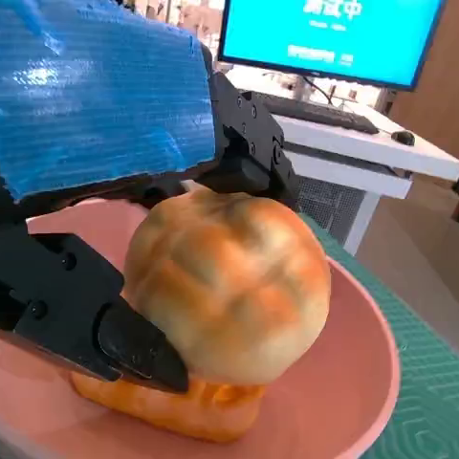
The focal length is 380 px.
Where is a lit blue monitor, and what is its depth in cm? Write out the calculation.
Position in the image: (334, 32)
Edges: (220, 45), (429, 45)
Apparent span = 429 - 220 = 209 px
Real span ≈ 58.3 cm
Distance = focal length × real span / apparent span = 380 × 58.3 / 209 = 106.0 cm
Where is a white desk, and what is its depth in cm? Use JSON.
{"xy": [343, 134], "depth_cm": 100.8}
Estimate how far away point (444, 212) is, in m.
3.05
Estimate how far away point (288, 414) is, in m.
0.20
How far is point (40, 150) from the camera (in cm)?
6.0
